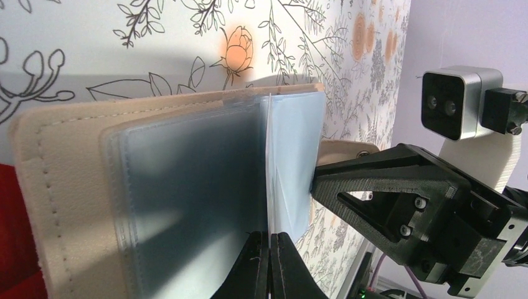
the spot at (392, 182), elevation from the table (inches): 2.2
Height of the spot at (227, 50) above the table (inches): 0.0
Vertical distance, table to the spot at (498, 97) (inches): 3.9
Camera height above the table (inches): 2.8
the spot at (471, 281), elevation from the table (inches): 4.1
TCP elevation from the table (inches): 1.2
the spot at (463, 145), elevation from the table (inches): 3.5
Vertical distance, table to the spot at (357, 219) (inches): 1.5
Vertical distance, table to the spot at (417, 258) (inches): 3.0
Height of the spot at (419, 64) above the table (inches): 0.9
